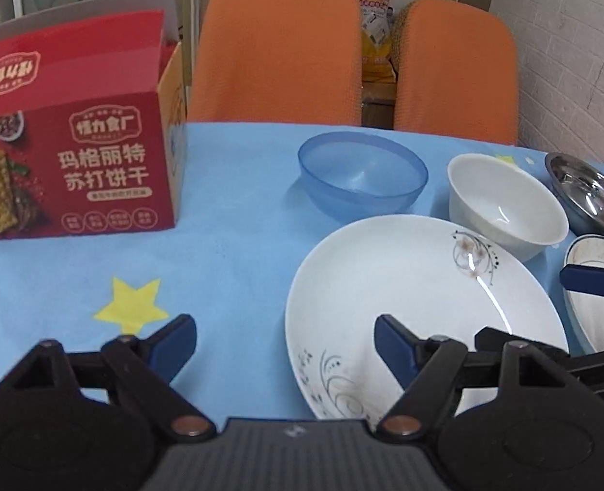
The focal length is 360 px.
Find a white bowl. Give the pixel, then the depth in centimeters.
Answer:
(507, 204), 29.3 centimeters

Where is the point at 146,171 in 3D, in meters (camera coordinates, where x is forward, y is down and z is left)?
(0.214, -0.047, 0.101)

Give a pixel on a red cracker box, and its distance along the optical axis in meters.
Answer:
[45, 153], 0.184 meters

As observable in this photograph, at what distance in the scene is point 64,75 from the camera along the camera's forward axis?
0.164m

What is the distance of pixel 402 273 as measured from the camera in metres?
0.236

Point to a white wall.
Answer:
(601, 33)

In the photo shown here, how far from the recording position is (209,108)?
0.724 meters

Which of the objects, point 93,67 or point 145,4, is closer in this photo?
point 93,67

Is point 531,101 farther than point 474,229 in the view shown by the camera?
Yes

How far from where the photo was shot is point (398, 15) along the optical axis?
1.022 meters

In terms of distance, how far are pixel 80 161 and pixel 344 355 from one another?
0.202 metres

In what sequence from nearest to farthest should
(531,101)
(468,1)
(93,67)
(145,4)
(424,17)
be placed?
(93,67), (145,4), (424,17), (531,101), (468,1)

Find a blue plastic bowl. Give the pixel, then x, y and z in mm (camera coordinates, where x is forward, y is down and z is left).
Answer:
(362,175), at (320, -63, -55)

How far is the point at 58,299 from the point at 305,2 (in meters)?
0.718

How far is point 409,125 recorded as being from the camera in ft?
2.603

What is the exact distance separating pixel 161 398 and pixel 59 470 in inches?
1.19

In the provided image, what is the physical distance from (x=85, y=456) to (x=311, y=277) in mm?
164

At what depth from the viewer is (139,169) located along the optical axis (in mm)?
212

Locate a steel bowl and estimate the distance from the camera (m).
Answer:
(594, 202), 0.319 m

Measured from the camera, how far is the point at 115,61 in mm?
171

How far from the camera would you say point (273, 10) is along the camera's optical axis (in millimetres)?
638

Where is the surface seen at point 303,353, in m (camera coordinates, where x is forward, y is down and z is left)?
(0.175, 0.054, -0.001)

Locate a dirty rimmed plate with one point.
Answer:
[601, 303]
